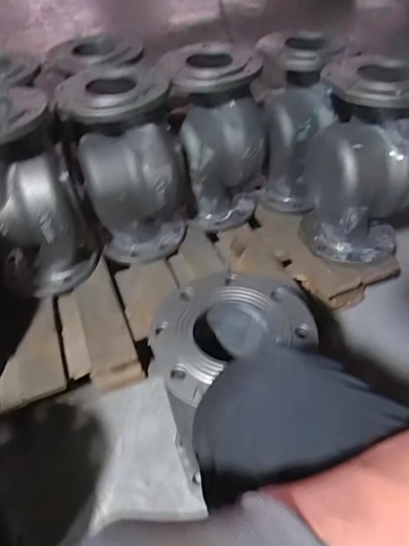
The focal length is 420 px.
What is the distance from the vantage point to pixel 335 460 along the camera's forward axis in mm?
282

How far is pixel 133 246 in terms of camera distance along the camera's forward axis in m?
0.986

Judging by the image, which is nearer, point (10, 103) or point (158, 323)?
point (158, 323)

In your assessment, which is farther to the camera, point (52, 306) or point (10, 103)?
point (52, 306)

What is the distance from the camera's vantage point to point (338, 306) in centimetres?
99.8

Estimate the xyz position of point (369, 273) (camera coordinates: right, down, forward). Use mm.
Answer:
(362, 2, 919)

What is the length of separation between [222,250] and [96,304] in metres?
0.352

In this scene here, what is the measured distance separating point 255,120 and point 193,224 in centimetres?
28.9

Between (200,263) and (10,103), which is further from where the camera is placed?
(200,263)

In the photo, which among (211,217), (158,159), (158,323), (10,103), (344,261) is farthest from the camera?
(211,217)

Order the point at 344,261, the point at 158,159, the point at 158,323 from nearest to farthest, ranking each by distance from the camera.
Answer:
the point at 158,323, the point at 158,159, the point at 344,261

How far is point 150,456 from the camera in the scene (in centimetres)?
80.9

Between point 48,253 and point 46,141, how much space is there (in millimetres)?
241

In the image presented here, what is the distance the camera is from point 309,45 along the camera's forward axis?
803mm

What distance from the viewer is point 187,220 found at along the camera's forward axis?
1.048 metres

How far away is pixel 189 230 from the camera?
1057 millimetres

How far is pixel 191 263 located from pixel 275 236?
22.3 cm

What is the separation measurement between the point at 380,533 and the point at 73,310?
757mm

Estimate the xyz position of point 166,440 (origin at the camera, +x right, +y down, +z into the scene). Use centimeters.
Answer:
(-7.7, 33.4, 83.4)

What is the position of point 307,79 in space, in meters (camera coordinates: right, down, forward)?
(0.214, -0.401, 0.865)

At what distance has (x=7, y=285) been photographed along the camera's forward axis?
0.987 meters

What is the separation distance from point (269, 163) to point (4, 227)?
0.606 m

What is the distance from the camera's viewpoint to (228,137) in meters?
0.967
